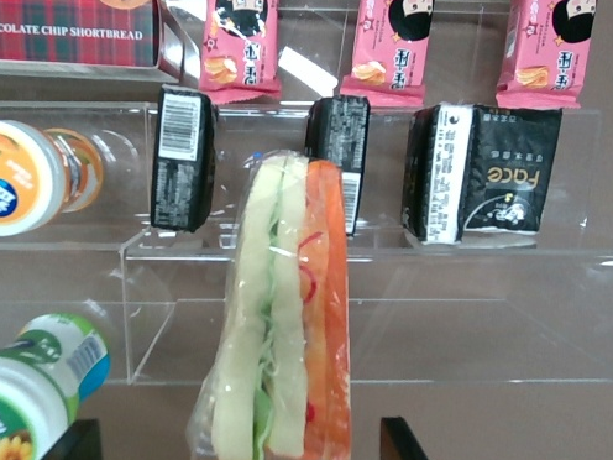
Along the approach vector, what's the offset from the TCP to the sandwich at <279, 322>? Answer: Depth-wise, along the approach, the sandwich at <279, 322> lies in front of the fingers by 3.7 cm.
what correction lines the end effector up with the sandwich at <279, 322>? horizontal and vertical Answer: Pointing the fingers straight at the sandwich at <279, 322> calls for a shift of 1.2 cm to the right and 2.4 cm up.
